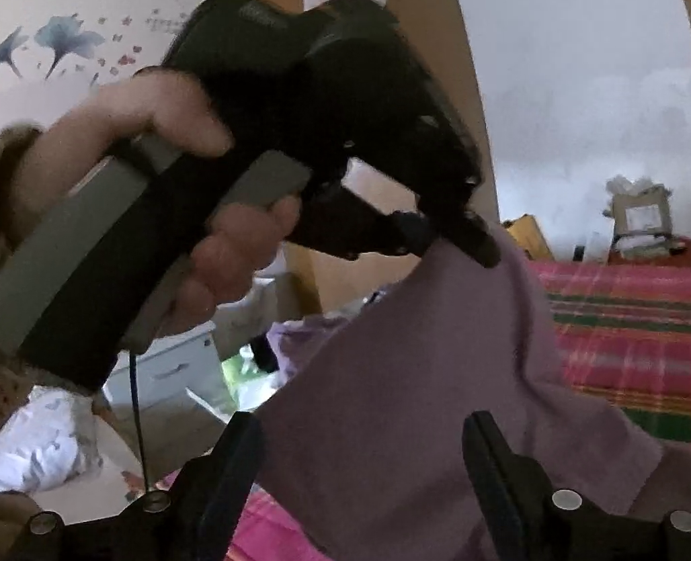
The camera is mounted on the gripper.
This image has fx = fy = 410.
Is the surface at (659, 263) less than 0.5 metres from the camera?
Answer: no
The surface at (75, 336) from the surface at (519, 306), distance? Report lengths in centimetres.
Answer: roughly 22.4 centimetres
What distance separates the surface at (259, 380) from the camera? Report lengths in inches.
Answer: roughly 26.1 inches
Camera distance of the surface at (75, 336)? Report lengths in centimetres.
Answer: roughly 8.0 centimetres
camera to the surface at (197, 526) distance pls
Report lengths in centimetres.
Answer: roughly 6.5 centimetres
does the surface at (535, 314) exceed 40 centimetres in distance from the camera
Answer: no
